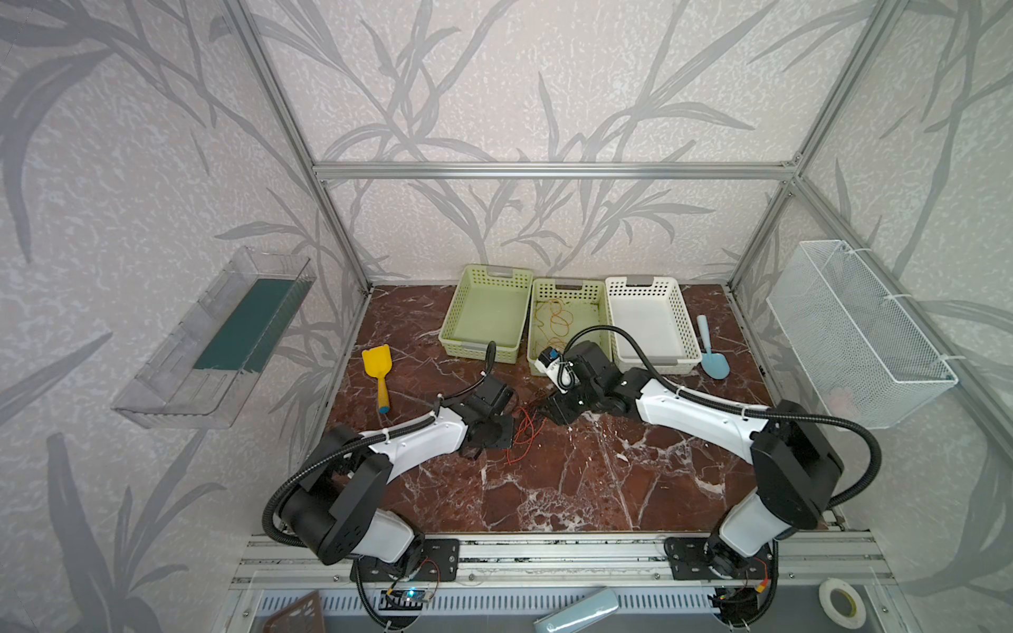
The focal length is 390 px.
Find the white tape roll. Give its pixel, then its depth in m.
(830, 584), 0.722 m
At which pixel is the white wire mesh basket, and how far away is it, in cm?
(871, 360), 63.4 cm
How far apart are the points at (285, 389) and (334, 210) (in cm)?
47.7
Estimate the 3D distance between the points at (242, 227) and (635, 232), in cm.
95.8
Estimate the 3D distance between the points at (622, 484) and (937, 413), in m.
0.564
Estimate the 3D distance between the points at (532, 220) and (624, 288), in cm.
33.9
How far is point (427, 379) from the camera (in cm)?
101.4
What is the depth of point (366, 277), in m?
1.245
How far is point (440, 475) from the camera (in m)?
0.859
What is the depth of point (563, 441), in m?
0.908
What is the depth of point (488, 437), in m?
0.750
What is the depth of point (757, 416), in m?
0.487
